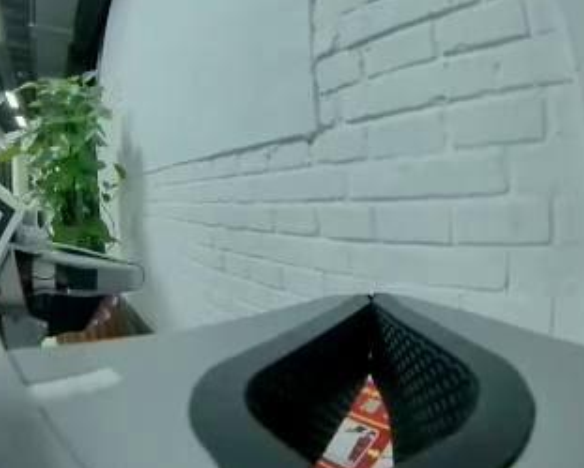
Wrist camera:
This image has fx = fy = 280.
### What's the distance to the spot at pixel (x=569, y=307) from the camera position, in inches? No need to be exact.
9 inches

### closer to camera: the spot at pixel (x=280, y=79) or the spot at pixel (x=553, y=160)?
the spot at pixel (x=553, y=160)

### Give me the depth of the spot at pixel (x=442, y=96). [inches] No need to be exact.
11 inches

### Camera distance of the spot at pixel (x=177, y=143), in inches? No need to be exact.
36 inches

